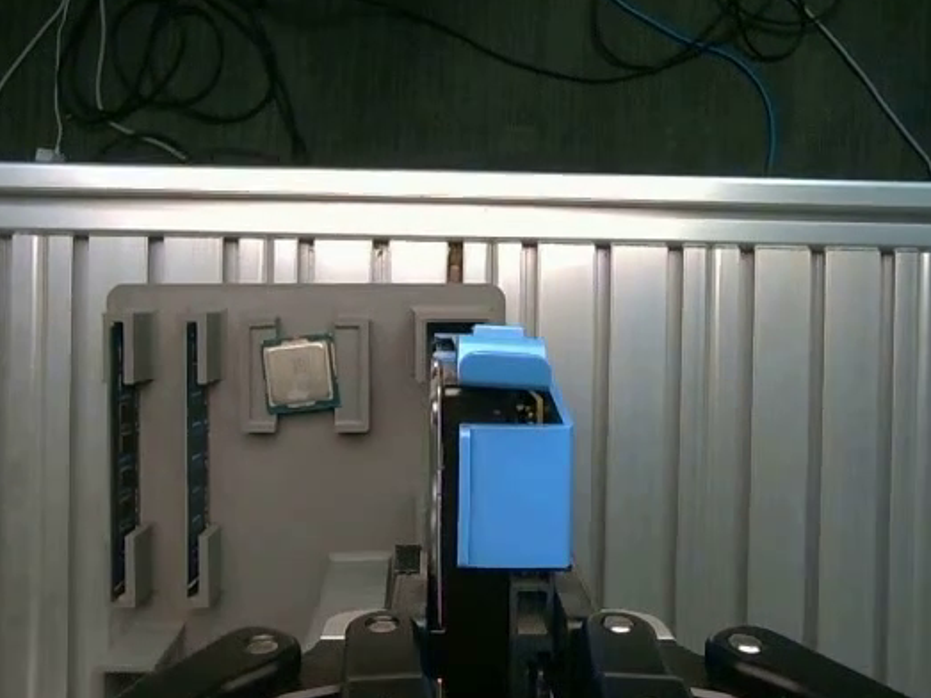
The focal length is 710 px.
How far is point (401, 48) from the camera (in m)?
1.228
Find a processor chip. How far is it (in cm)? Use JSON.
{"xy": [296, 364], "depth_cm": 35.5}
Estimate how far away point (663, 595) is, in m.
0.383
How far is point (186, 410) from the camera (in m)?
0.340
